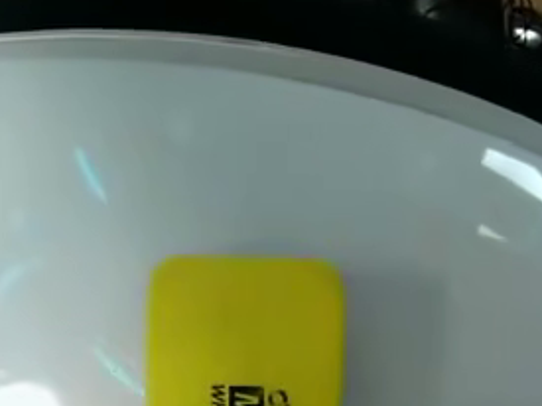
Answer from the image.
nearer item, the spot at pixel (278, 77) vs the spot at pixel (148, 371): spot at pixel (148, 371)
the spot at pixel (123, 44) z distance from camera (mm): 154
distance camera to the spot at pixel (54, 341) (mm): 116
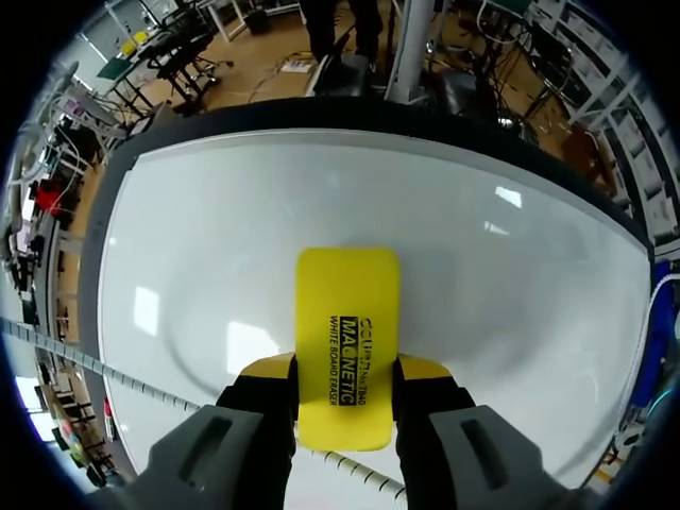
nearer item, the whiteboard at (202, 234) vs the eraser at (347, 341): eraser
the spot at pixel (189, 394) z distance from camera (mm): 124
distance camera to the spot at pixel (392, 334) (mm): 91
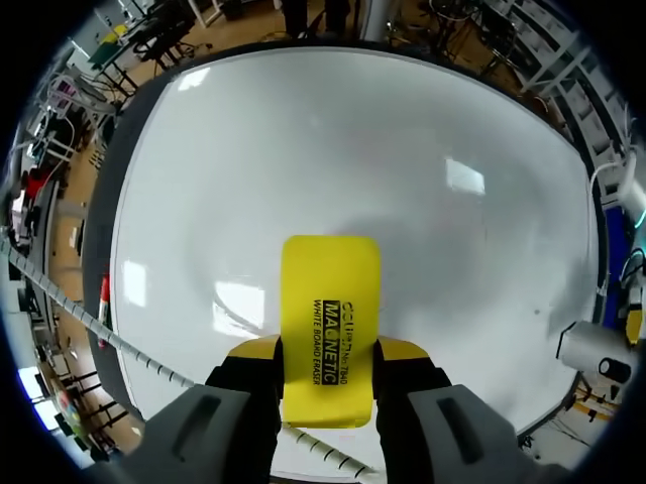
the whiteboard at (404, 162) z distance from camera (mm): 176
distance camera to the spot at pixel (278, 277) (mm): 170
